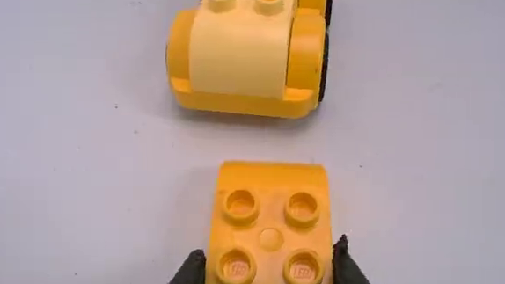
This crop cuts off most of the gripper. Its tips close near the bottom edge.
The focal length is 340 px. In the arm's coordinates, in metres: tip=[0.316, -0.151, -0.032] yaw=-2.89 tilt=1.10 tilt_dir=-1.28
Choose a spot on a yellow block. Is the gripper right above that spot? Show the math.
Yellow block: pixel (272, 236)
Where the gripper would land: (268, 271)
Error right in the image ≈ 0.001 m
Error up in the image ≈ 0.005 m
Image right, in the arm's axes = (cos(yaw), sin(yaw)) = (cos(-2.89), sin(-2.89)) = (-0.969, -0.249)
Image up, in the arm's axes = (-sin(yaw), cos(yaw)) = (0.249, -0.969)
Move = error right × image right + error up × image up = 0.001 × (-0.969, -0.249) + 0.005 × (0.249, -0.969) = (0.000, -0.005) m
New position = tip + move = (0.316, -0.151) + (0.000, -0.005) = (0.316, -0.156) m
Distance to move = √(0.000² + (-0.005)²) = 0.005 m
Lined up (within 0.02 m)? 0.005 < 0.02, so yes
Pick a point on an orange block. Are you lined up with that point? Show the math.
Orange block: pixel (272, 210)
Where the gripper would land: (268, 271)
Error right in the image ≈ 0.002 m
Error up in the image ≈ 0.012 m
Image right, in the arm's axes = (cos(yaw), sin(yaw)) = (cos(-2.89), sin(-2.89)) = (-0.969, -0.249)
Image up, in the arm's axes = (-sin(yaw), cos(yaw)) = (0.249, -0.969)
Move = error right × image right + error up × image up = 0.002 × (-0.969, -0.249) + 0.012 × (0.249, -0.969) = (0.001, -0.012) m
New position = tip + move = (0.316, -0.151) + (0.001, -0.012) = (0.317, -0.163) m
Distance to move = √(0.001² + (-0.012)²) = 0.012 m
Lined up (within 0.02 m)? 0.012 < 0.02, so yes
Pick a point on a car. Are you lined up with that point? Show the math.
Car: pixel (239, 51)
Where the gripper would land: (268, 271)
Error right in the image ≈ -0.007 m
Error up in the image ≈ 0.061 m
Image right, in the arm's axes = (cos(yaw), sin(yaw)) = (cos(-2.89), sin(-2.89)) = (-0.969, -0.249)
Image up, in the arm's axes = (-sin(yaw), cos(yaw)) = (0.249, -0.969)
Move = error right × image right + error up × image up = -0.007 × (-0.969, -0.249) + 0.061 × (0.249, -0.969) = (0.022, -0.057) m
New position = tip + move = (0.316, -0.151) + (0.022, -0.057) = (0.338, -0.208) m
Distance to move = √(0.022² + (-0.057)²) = 0.061 m
Lined up (within 0.02 m)? 0.061 ≥ 0.02, so no
